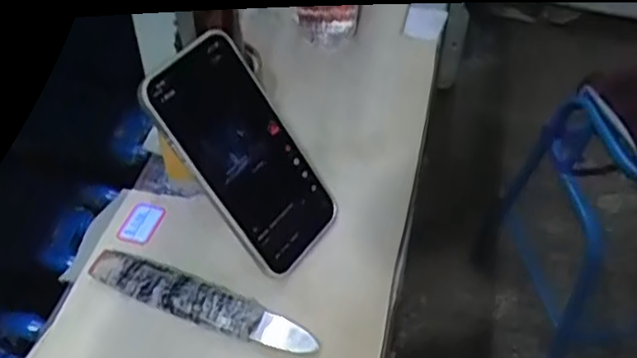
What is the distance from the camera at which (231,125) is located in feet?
1.446

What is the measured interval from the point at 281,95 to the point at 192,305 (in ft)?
0.821

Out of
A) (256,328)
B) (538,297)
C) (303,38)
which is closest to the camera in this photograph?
(256,328)

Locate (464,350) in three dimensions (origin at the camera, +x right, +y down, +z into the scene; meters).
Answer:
(0.267, 0.313, 1.206)

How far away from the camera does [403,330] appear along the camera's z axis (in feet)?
4.005

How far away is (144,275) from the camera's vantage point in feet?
1.464

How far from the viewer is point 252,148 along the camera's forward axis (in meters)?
0.451

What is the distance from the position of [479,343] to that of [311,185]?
2.753ft

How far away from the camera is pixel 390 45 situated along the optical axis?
663 millimetres

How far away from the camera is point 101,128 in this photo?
64.8 centimetres

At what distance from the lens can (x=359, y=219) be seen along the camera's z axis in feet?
1.619

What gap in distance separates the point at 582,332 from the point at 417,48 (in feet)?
2.579

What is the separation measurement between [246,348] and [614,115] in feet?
2.308

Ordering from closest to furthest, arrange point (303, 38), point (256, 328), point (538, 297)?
point (256, 328) → point (303, 38) → point (538, 297)

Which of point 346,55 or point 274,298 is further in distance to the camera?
point 346,55

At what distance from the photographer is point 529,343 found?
1203mm

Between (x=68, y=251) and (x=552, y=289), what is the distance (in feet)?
2.949

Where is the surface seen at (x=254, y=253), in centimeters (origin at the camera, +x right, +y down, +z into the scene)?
(-4.3, 5.0, 44.5)

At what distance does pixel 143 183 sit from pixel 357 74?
220 millimetres

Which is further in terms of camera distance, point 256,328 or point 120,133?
point 120,133

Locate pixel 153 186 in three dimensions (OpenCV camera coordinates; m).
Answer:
(-0.143, 0.007, 0.569)

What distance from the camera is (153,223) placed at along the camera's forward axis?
1.633 ft

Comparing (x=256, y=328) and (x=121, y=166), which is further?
(x=121, y=166)
